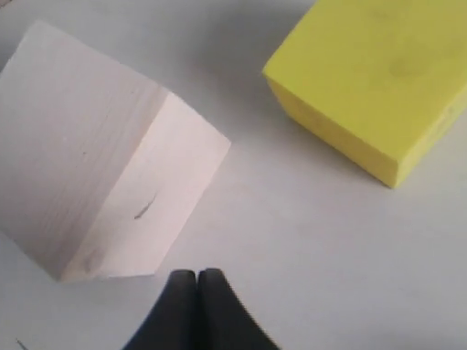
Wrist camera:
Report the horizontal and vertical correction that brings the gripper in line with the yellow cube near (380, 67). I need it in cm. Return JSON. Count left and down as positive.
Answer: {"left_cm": -6.3, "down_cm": -5.5}
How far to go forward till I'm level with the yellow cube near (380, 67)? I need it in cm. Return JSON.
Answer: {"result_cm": 5.5}
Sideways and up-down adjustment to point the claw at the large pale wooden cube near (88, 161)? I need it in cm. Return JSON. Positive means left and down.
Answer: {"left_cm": 4.0, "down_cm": -1.9}
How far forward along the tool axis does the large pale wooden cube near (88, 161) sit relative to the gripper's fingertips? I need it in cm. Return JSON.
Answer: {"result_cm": 6.3}
